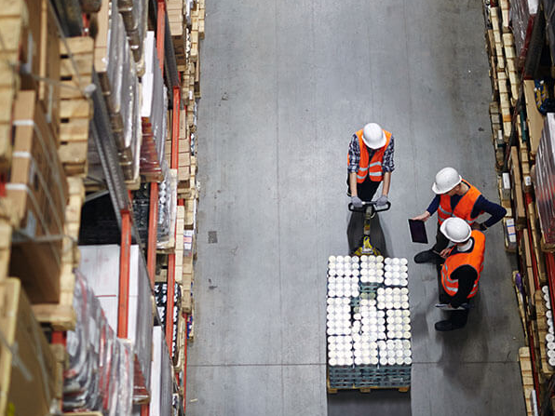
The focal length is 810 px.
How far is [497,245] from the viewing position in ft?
35.5

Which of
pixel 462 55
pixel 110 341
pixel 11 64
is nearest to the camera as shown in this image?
pixel 11 64

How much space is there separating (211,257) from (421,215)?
284cm

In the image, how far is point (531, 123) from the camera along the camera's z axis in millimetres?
9783

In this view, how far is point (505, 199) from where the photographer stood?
10891mm

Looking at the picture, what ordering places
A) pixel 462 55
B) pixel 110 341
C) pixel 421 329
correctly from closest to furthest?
pixel 110 341, pixel 421 329, pixel 462 55

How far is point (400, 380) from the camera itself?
9.50 metres

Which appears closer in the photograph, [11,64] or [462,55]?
[11,64]

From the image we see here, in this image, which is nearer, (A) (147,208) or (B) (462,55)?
(A) (147,208)

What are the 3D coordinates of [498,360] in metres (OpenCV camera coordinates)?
(2.76, 1.90, 10.06)

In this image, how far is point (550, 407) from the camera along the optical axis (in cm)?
895

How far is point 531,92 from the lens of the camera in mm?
9968

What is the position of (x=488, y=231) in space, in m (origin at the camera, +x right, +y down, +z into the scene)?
(2.87, 0.32, 10.97)

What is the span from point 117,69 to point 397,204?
5915 mm

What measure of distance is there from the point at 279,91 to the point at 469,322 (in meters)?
4.42

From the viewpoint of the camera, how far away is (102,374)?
5.33 meters

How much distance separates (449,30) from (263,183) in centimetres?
403

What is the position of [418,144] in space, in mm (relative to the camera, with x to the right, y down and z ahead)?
(2020, -907, 11548)

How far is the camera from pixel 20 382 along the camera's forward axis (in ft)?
12.1

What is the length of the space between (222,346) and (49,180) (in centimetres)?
633

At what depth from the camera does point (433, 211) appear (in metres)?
10.0

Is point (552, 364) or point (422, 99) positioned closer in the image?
point (552, 364)

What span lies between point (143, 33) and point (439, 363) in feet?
17.9
